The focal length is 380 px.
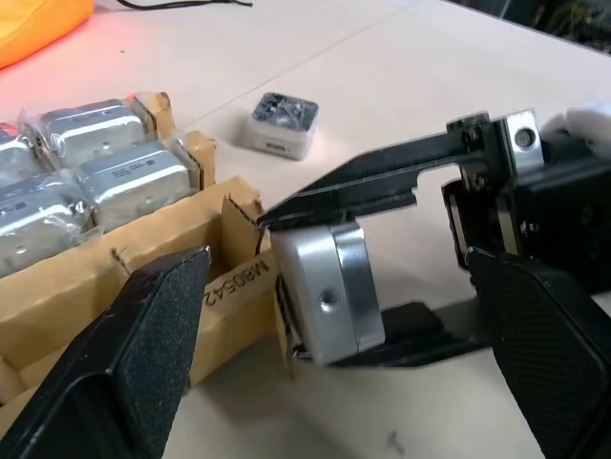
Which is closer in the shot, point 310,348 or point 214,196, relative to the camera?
point 310,348

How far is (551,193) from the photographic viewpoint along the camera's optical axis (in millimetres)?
102

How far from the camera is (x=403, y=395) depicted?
0.15 meters

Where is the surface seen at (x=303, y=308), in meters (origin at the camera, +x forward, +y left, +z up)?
(0.106, 0.001, -0.022)

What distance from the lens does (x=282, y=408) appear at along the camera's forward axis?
5.73 inches

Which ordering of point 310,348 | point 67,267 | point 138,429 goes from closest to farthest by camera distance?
point 138,429 < point 310,348 < point 67,267

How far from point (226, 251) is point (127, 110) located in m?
0.09

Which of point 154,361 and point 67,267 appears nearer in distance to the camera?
point 154,361

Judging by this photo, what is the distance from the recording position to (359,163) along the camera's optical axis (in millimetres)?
113

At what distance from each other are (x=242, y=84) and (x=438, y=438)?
28.0 centimetres

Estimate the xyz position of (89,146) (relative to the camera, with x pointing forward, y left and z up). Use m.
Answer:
(0.170, 0.098, 0.038)

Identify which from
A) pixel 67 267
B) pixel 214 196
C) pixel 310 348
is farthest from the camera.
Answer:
pixel 214 196

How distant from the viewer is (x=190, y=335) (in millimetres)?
86

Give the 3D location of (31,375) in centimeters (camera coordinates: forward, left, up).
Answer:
(12.6, 9.2, -4.9)

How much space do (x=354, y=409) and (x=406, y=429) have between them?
0.82 inches

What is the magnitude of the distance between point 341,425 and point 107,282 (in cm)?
10.2

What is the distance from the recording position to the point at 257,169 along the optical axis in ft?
0.79

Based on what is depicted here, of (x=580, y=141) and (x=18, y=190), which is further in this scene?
(x=18, y=190)

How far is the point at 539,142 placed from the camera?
110mm

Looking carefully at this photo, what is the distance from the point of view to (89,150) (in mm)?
170

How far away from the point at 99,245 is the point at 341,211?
0.09 m

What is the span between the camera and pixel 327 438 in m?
0.14

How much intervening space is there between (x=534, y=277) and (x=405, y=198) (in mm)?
46
